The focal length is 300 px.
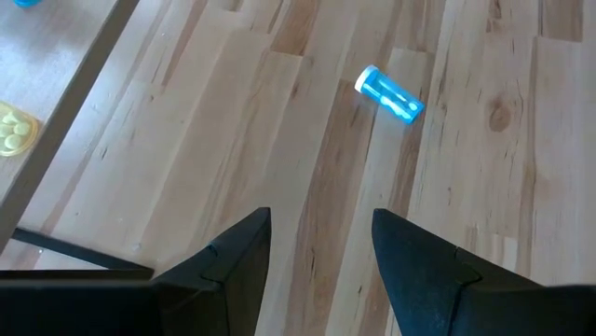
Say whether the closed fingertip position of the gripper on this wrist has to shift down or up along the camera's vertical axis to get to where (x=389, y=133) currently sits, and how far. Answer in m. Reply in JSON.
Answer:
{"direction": "up", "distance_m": 0.054}

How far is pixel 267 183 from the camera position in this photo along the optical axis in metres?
0.28

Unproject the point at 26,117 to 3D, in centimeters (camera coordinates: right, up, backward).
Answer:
(-13.5, 2.6, -14.7)

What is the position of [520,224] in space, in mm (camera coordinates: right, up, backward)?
(182, -45, -247)

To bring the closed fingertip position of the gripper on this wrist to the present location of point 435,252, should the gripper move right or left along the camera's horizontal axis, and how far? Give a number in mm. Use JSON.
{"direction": "right", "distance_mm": 22}

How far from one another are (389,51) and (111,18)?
0.817 ft

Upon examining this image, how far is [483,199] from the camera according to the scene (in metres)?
0.26

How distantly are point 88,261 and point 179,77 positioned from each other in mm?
201

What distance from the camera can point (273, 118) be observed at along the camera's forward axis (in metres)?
0.30

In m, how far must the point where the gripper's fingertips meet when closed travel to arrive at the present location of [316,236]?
0.15

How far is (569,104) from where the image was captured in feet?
0.90

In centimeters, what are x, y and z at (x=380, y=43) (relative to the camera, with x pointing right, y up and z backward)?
(8.5, 13.4, -31.6)

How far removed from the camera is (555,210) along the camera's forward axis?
248 mm

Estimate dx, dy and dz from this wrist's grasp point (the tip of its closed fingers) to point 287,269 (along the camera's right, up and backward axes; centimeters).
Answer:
(-2.1, -6.4, -14.4)

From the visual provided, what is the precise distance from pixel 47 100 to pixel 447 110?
0.30 metres

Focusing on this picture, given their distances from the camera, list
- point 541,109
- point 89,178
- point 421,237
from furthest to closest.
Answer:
point 89,178 > point 541,109 > point 421,237

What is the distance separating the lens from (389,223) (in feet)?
0.30

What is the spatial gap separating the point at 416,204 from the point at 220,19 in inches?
11.60

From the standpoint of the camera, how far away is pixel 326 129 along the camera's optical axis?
11.44 inches

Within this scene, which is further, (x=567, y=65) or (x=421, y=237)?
(x=567, y=65)

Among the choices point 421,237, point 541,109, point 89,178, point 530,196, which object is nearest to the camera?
point 421,237

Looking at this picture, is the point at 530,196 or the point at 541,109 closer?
the point at 530,196

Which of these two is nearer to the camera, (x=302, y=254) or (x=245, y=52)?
(x=302, y=254)

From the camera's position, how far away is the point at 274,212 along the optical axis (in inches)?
10.63

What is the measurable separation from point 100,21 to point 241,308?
0.18m

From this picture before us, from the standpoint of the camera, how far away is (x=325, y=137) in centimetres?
28.8

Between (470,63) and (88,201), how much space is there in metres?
0.40
